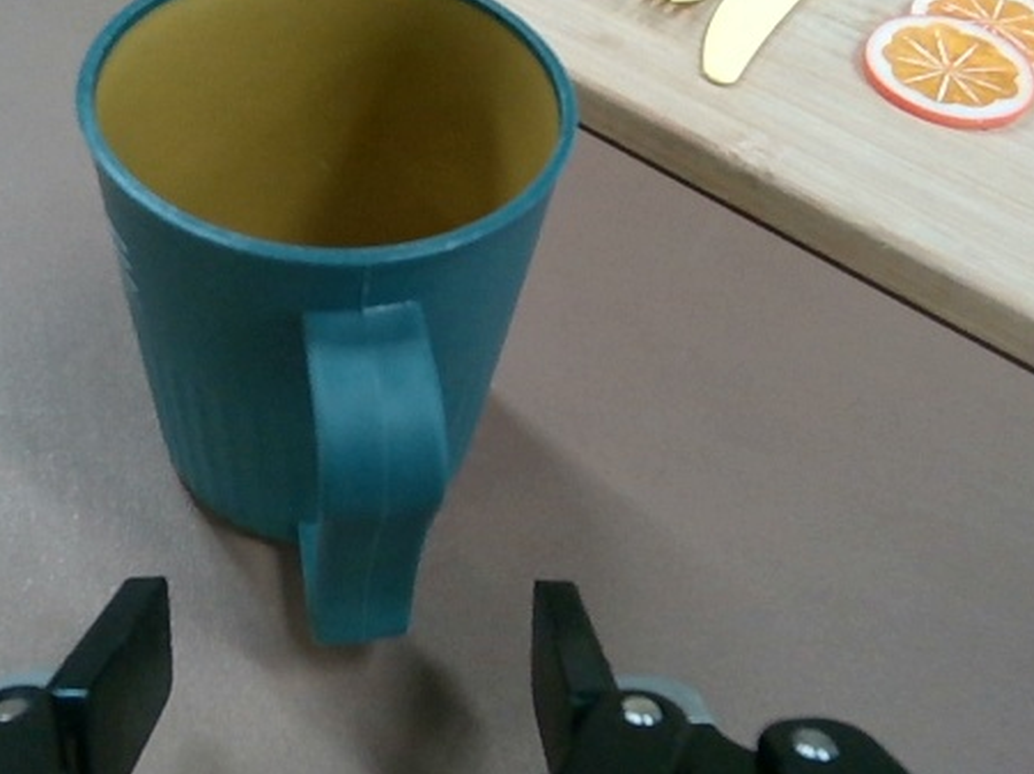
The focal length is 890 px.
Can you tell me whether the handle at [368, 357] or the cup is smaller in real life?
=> the handle
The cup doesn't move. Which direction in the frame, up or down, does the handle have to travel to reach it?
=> up
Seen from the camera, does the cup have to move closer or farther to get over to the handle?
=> closer
